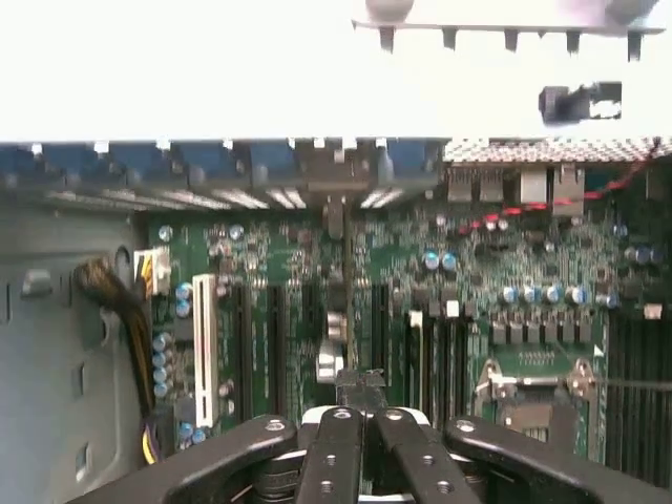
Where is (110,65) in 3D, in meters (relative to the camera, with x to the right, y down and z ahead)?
(-0.051, -0.043, 0.093)

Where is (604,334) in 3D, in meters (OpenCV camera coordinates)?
(0.164, 0.047, 0.249)

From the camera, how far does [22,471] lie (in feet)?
0.504

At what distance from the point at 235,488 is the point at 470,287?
0.188 meters

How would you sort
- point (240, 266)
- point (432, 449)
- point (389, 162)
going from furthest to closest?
point (240, 266)
point (389, 162)
point (432, 449)

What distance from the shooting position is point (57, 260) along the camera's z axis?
173mm

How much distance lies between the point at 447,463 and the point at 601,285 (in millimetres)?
215

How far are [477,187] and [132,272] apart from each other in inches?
7.92

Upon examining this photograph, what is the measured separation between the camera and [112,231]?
21.6cm

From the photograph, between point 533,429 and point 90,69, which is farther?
point 533,429

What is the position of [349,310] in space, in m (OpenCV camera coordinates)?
(0.006, 0.023, 0.183)

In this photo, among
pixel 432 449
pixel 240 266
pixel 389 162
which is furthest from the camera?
pixel 240 266

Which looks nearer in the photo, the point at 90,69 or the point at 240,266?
the point at 90,69

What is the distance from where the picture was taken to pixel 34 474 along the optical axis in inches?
6.29

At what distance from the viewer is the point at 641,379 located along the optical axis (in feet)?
0.816

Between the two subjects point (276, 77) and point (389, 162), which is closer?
point (276, 77)

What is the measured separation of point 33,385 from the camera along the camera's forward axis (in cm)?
15.9

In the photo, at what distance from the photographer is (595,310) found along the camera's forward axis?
0.248 m

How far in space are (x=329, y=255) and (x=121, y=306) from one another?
0.113m

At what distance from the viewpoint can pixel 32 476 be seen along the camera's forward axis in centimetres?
15.9

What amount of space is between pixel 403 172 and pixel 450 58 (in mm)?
46

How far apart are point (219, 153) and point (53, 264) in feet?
0.323

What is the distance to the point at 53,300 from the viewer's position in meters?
0.170
